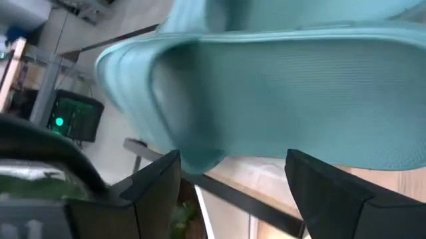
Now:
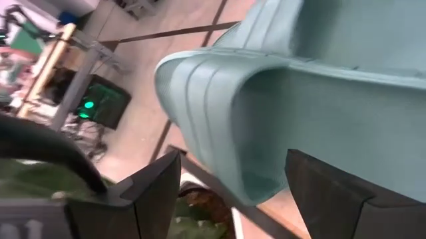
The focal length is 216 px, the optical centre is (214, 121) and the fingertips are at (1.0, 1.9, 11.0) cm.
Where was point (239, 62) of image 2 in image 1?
[154, 44]
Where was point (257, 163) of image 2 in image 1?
[198, 137]
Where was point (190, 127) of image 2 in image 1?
[131, 113]
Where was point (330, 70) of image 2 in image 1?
[242, 36]
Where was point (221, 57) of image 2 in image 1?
[143, 43]
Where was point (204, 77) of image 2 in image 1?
[127, 63]
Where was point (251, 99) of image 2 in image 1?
[174, 77]
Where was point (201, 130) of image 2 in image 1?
[138, 113]
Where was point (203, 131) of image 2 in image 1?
[139, 113]
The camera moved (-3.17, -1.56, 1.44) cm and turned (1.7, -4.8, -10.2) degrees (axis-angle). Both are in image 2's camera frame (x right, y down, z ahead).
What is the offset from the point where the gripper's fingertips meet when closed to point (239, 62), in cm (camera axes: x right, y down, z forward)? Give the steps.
In image 1: (154, 44)
Lens distortion: small
Without the rotation = (154, 44) rotated by (-1.7, 4.8, 10.2) degrees = (187, 45)
Shift in x = 187 - 239 = -52 px
Pixels from centre = 187 - 214 = -27 px
Depth = (focal length × move right - pixels from centre × move ahead) / shift = (216 × (-3.17) - (-27) × 1.44) / (-52) = (-684.72 - (-38.88)) / (-52) = -645.84 / (-52) = 12.4 cm
Right of the camera = (x - centre x) × depth / focal length = (239 - 214) × 12.4 / 216 = 1.4 cm
Down from the camera = (y - centre y) × depth / focal length = (62 - 121) × 12.4 / 216 = -3.4 cm
Offset = (right, down, depth) - fingertips = (1.4, -3.4, 12.4) - (1.0, 1.9, 11.0) = (0.4, -5.3, 1.4) cm
Between the fingers? no
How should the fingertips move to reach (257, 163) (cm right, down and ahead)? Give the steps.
In image 1: (198, 137)
Lens distortion: small
Without the rotation = (198, 137) rotated by (-1.7, 4.8, 10.2) degrees = (213, 142)
Shift in x = 213 - 257 = -44 px
Pixels from centre = 213 - 214 = -1 px
Depth = (focal length × move right - pixels from centre × move ahead) / shift = (216 × (-3.17) - (-1) × 1.44) / (-44) = (-684.72 - (-1.44)) / (-44) = -683.28 / (-44) = 15.5 cm
Right of the camera = (x - centre x) × depth / focal length = (257 - 214) × 15.5 / 216 = 3.1 cm
Down from the camera = (y - centre y) × depth / focal length = (163 - 121) × 15.5 / 216 = 3.0 cm
Offset = (right, down, depth) - fingertips = (3.1, 3.0, 15.5) - (1.0, 1.9, 11.0) = (2.1, 1.1, 4.5) cm
Between the fingers? no
